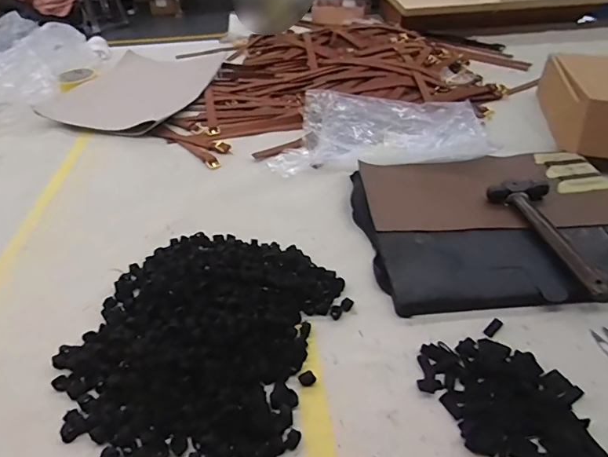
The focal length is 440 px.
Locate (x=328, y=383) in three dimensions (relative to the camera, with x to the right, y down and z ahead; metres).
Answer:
(0.022, 0.148, 0.422)

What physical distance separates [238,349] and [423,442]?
0.18 meters

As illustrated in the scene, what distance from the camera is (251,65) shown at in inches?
40.71

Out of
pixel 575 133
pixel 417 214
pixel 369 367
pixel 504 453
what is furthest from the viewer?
pixel 575 133

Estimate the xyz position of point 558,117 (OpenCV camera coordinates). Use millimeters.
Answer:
(469, -206, 833)

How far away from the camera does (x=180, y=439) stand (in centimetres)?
37.8

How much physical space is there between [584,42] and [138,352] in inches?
58.91

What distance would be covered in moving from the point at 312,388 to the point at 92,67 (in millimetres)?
1014

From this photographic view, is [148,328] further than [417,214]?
No

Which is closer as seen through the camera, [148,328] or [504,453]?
[504,453]

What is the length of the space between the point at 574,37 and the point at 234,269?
4.429 feet

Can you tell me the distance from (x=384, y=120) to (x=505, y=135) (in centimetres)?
21.9

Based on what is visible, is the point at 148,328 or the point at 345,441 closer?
the point at 345,441

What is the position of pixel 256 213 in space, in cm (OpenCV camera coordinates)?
(-6.8, -2.2, 62.2)

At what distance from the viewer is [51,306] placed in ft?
1.60

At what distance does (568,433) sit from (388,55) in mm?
814

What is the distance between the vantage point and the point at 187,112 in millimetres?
882

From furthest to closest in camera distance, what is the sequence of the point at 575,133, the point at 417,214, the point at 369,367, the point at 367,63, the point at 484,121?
the point at 367,63 > the point at 484,121 > the point at 575,133 > the point at 417,214 > the point at 369,367

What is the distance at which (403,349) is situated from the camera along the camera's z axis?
0.45 m

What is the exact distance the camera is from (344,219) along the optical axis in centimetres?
61.9

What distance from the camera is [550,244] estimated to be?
536 millimetres

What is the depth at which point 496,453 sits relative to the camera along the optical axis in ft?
1.23

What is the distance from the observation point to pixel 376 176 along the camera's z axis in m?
0.66
